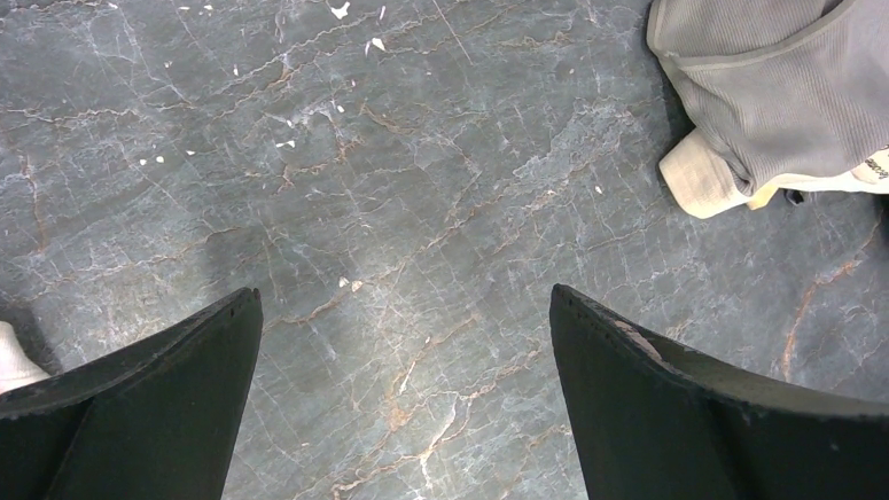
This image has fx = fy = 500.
### lateral delta fingertips to the grey-beige garment @ (x=769, y=45)
My estimate is 8.7 inches right.

### gripper pushed 4 inches where it points... still short of the grey-beige garment @ (x=769, y=45)? Answer yes or no.
Yes.

